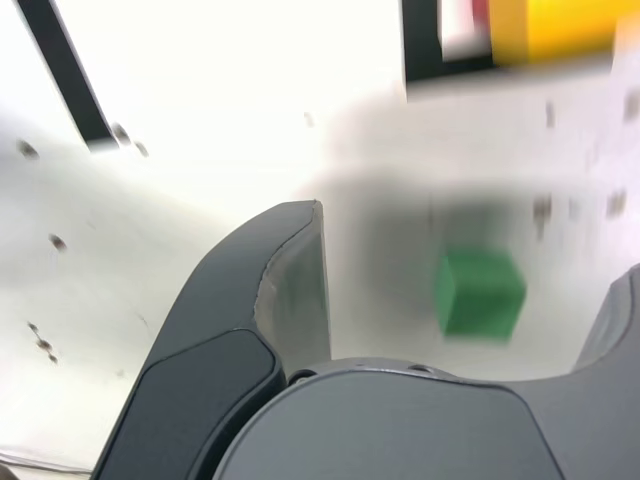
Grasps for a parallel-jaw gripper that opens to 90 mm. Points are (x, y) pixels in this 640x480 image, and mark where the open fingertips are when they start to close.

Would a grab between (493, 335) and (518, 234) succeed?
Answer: Yes

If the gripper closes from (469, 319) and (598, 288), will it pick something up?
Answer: No

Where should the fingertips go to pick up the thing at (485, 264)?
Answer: [[422, 283], [527, 291]]

